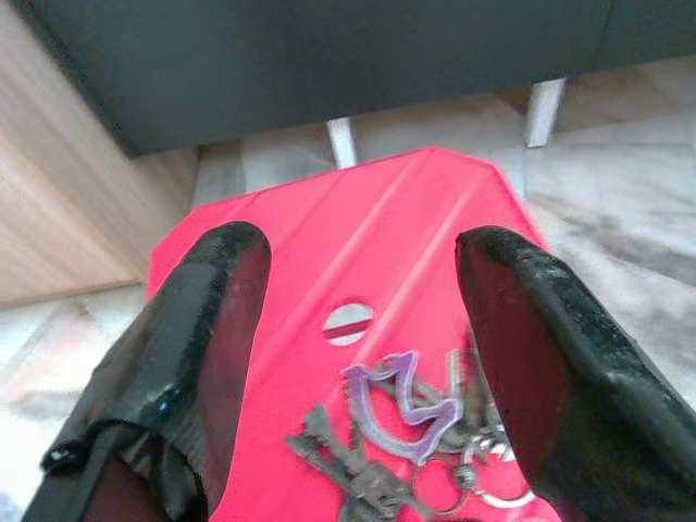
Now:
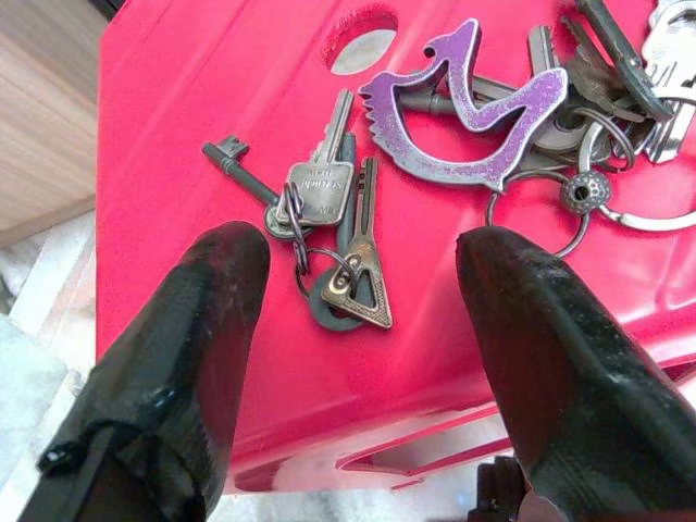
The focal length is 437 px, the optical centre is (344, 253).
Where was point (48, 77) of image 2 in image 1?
[68, 182]
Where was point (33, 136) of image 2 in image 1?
[31, 223]
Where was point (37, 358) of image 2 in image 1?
out of view
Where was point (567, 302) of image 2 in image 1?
on the gripper
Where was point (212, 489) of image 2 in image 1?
on the gripper
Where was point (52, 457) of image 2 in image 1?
on the gripper
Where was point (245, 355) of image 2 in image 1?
on the gripper
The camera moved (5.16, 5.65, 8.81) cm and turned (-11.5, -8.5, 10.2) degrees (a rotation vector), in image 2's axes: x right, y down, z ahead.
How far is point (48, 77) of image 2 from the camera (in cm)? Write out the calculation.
Same point in image 1: (68, 182)
Lens distortion: small
Corrected for the turn = (68, 182) rotated by (11.5, 8.5, -10.2) degrees = (127, 142)
Parallax in x = 127 - 48 = 79 px
Pixels from centre = 127 - 344 = -217 px
Depth = (focal length * move right - pixels from centre * move ahead) / parallax = (437 * 5.16 - (-217) * 8.81) / 79 = (2254.92 - (-1911.77)) / 79 = 4166.69 / 79 = 52.7 cm
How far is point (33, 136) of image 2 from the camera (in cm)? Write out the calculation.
Same point in image 1: (31, 223)
Lens distortion: small
Corrected for the turn = (31, 223) rotated by (11.5, 8.5, -10.2) degrees = (107, 187)
Parallax in x = 107 - 33 = 74 px
Pixels from centre = 107 - 344 = -237 px
Depth = (focal length * move right - pixels from centre * move ahead) / parallax = (437 * 5.16 - (-237) * 8.81) / 74 = (2254.92 - (-2087.97)) / 74 = 4342.89 / 74 = 58.7 cm
